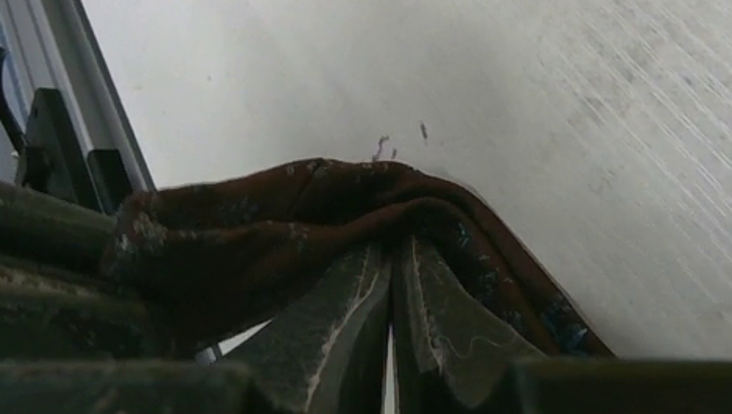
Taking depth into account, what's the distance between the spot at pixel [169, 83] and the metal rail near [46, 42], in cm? 15.3 cm
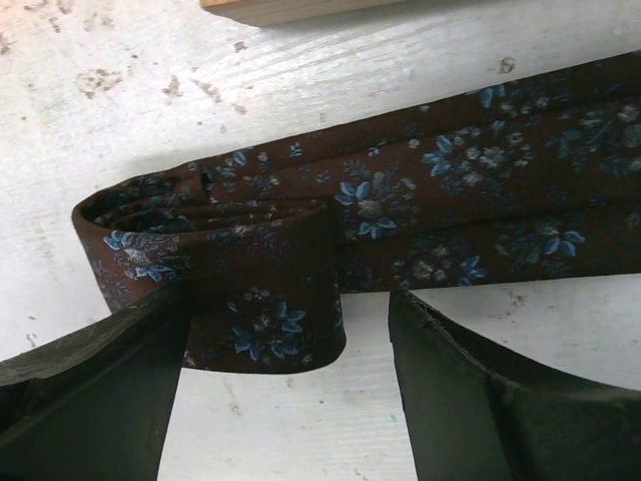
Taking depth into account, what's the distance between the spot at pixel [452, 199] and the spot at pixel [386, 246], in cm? 3.0 cm
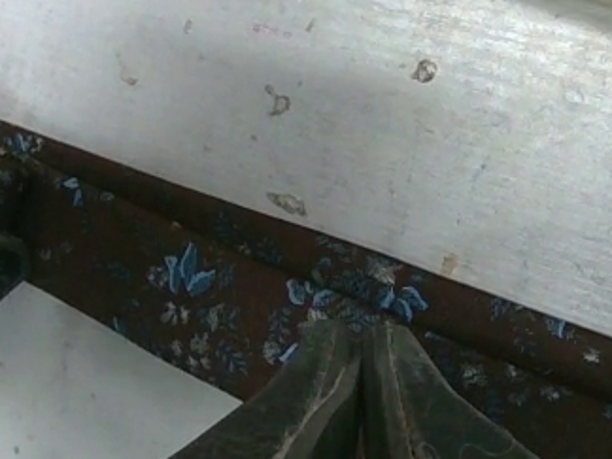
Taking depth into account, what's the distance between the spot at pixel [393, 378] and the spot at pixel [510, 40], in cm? 8.9 cm
